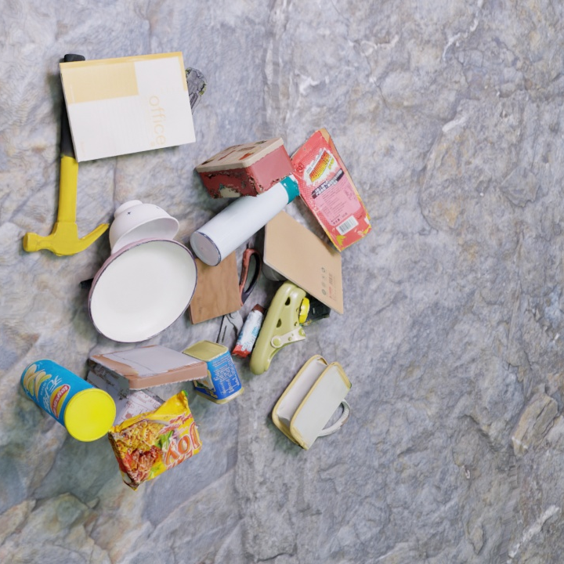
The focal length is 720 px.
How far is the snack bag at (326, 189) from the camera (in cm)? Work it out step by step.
Edges: (304, 142), (355, 242)
True size across the line of sight ≈ 21.0 cm
Size in pixels = √((355 - 304)² + (242 - 142)²) = 112 px
Depth = focal length × true size / size in pixels = 720 × 21.0 / 112 = 135.0 cm
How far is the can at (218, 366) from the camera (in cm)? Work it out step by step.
Edges: (202, 340), (223, 403)
True size across the line of sight ≈ 11.3 cm
Size in pixels = √((223 - 202)² + (403 - 340)²) = 66 px
Depth = focal length × true size / size in pixels = 720 × 11.3 / 66 = 123.3 cm
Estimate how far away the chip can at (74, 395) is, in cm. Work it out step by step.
Edges: (31, 363), (107, 432)
True size across the line of sight ≈ 14.9 cm
Size in pixels = √((107 - 31)² + (432 - 363)²) = 103 px
Depth = focal length × true size / size in pixels = 720 × 14.9 / 103 = 104.2 cm
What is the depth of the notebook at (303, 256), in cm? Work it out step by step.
Edges: (263, 229), (343, 291)
True size across the line of sight ≈ 18.2 cm
Size in pixels = √((343 - 263)² + (291 - 229)²) = 101 px
Depth = focal length × true size / size in pixels = 720 × 18.2 / 101 = 129.7 cm
